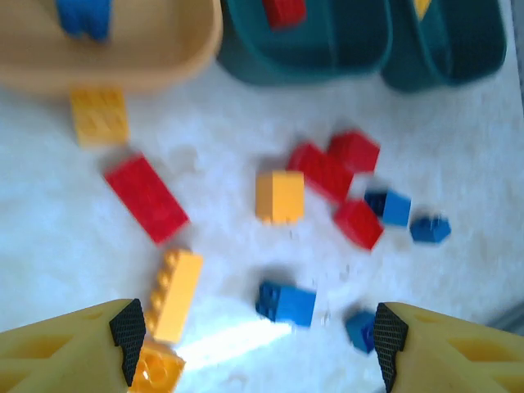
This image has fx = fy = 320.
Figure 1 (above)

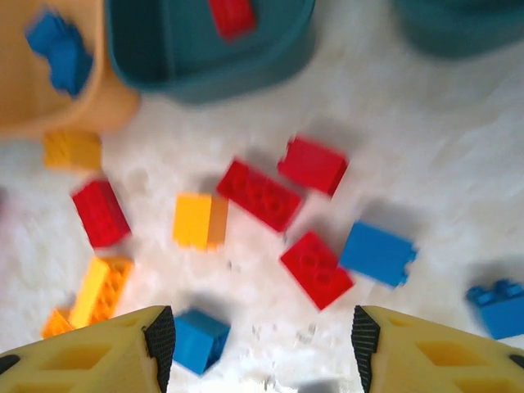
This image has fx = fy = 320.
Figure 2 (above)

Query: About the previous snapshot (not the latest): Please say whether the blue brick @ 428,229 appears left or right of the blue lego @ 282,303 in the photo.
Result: Right
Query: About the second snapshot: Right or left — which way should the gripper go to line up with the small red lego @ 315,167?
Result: Right
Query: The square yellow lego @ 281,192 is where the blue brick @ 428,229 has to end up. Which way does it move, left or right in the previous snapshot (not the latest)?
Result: Left
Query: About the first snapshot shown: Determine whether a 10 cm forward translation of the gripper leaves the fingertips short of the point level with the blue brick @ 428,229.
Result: Yes
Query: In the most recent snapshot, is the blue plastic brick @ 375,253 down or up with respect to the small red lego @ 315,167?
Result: Down
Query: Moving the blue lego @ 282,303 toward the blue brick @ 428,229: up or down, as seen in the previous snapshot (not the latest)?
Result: Up
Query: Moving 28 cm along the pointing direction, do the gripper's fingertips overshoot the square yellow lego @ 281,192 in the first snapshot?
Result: Yes
